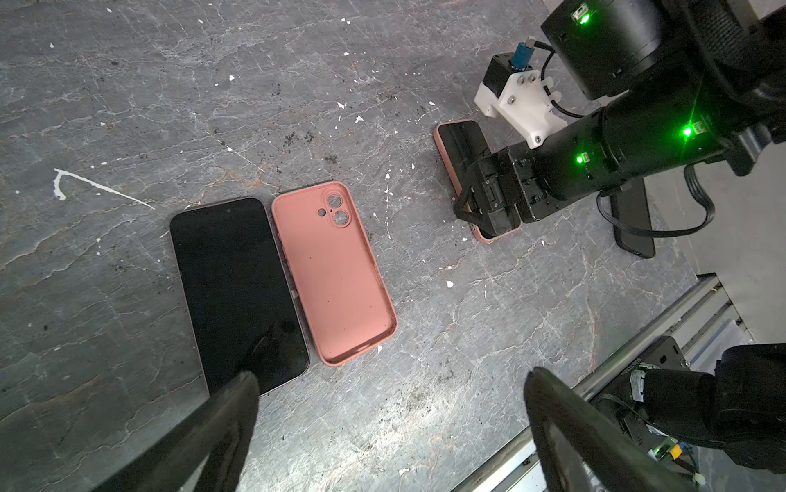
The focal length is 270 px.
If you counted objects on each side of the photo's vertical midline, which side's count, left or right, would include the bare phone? Left.
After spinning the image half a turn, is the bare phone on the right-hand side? Yes.
